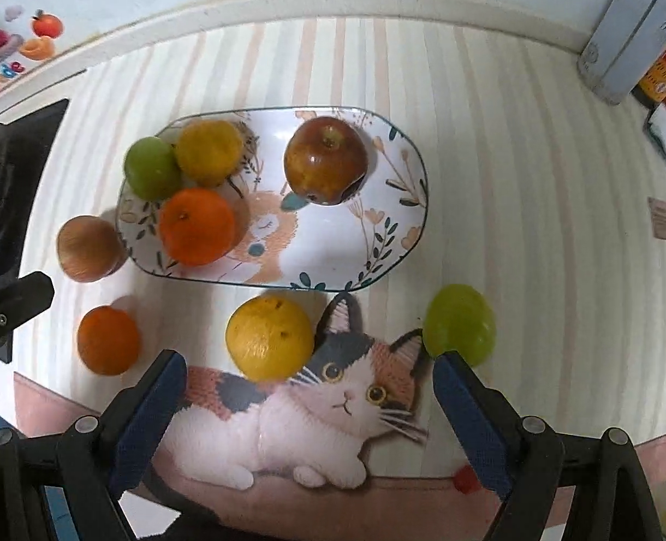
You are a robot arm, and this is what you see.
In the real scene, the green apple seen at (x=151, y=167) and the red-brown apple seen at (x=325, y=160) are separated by 14.7 centimetres, point to point.
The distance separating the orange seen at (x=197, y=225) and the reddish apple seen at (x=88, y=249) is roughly 12.0 centimetres.
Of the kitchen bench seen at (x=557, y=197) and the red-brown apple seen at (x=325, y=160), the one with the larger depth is the kitchen bench.
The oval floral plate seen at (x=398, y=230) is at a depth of 25.6 centimetres.
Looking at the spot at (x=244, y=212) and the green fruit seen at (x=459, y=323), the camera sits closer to the green fruit seen at (x=459, y=323).
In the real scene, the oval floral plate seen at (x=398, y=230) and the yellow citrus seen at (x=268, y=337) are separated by 12.7 centimetres, point to point.
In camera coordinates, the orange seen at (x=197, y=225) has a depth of 23.2 centimetres.
